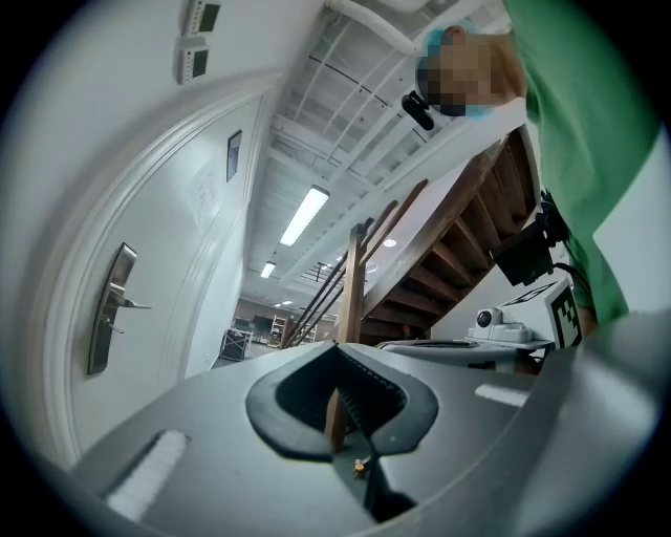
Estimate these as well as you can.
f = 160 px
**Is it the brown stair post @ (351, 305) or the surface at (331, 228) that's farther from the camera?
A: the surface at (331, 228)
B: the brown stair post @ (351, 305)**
A

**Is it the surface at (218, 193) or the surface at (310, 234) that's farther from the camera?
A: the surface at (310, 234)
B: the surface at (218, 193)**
A

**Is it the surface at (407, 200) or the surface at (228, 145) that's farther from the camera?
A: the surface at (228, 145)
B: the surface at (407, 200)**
B

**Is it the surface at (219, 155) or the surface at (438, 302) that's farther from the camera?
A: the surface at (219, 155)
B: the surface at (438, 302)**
B

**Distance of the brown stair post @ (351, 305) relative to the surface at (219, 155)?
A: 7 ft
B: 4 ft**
B

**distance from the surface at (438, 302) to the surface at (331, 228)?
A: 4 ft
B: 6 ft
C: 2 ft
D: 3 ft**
B

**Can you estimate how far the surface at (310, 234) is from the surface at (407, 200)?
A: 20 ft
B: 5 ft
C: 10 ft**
B

